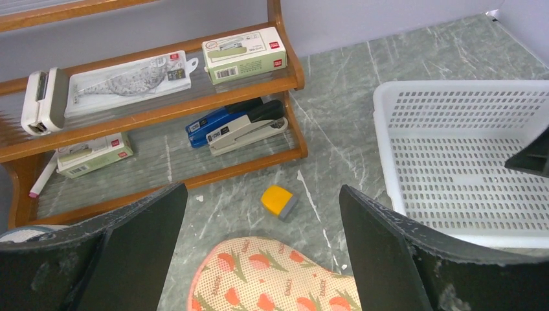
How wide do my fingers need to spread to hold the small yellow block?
5.2 cm
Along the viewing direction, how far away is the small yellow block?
I'd estimate 45.3 cm.
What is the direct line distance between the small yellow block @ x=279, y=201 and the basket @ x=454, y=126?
Roughly 35.4 cm.
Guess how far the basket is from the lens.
It's 51.1 cm away.
